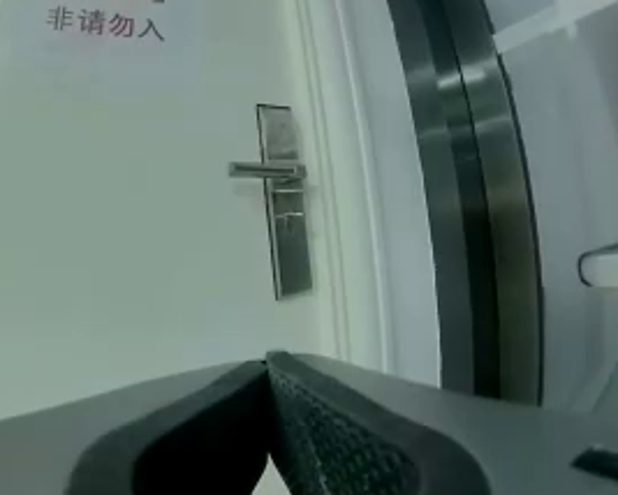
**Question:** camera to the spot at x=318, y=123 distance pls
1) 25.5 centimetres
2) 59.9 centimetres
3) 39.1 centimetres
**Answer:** 2

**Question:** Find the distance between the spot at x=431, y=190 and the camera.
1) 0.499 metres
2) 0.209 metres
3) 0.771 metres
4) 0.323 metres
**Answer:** 3

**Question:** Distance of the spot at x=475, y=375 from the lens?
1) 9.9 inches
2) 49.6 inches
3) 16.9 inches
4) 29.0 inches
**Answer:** 4

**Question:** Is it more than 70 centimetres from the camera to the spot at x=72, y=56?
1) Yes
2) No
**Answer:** 2

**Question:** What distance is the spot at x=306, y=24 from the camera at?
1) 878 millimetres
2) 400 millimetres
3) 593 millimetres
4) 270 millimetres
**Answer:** 3

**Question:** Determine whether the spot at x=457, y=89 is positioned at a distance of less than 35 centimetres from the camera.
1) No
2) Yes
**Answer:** 1

